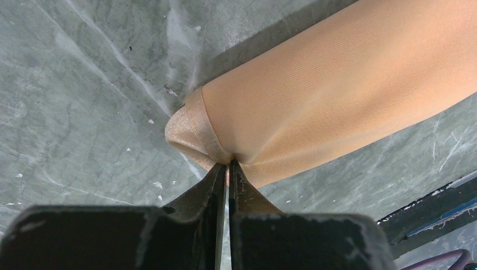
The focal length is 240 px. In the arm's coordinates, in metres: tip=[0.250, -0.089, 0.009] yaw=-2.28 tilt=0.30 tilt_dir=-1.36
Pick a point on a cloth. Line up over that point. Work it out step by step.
Cloth: at (368, 73)
Going straight down, the gripper lands at: (226, 160)
Gap right in the image ≈ 0.061 m
Gap up in the image ≈ 0.062 m
Image right, in the arm's axes = (cos(yaw), sin(yaw)) = (cos(-2.28), sin(-2.28)) = (-0.651, -0.759)
Image up, in the arm's axes = (-sin(yaw), cos(yaw)) = (0.759, -0.651)
Move = gap right * image right + gap up * image up = 0.061 * (-0.651, -0.759) + 0.062 * (0.759, -0.651) = (0.007, -0.087) m
Target = tip + move = (0.250, -0.089) + (0.007, -0.087) = (0.257, -0.176) m
Length of the move = sqrt(0.007^2 + (-0.087)^2) = 0.087 m
Lined up before moving (within 0.02 m)? 0.087 >= 0.02, so no
